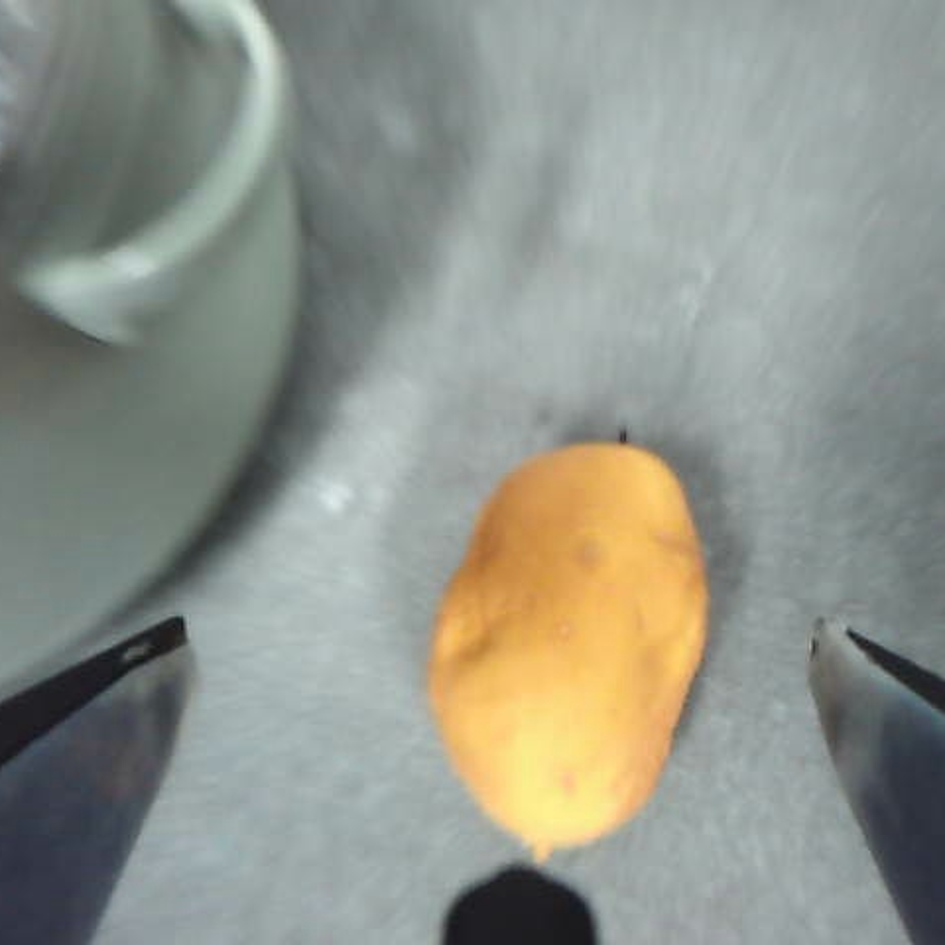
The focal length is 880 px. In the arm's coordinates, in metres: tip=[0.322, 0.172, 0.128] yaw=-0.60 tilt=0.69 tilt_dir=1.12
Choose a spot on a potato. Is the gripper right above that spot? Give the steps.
Potato: pixel (571, 619)
Where the gripper would land: (534, 674)
Offset right in the picture ≈ 0.008 m
Offset up in the picture ≈ 0.013 m
Picture right, in the arm's axes = (cos(yaw), sin(yaw)) = (cos(-0.60), sin(-0.60)) = (0.825, -0.565)
Picture up, in the arm's axes = (-sin(yaw), cos(yaw)) = (0.565, 0.825)
Move = offset right · picture right + offset up · picture up = 0.008 · (0.825, -0.565) + 0.013 · (0.565, 0.825) = (0.014, 0.006) m
Goal = tip + move = (0.322, 0.172) + (0.014, 0.006) = (0.336, 0.178) m
Distance to move = √(0.014² + 0.006²) = 0.015 m
Lined up (within 0.02 m)? 0.015 < 0.02, so yes
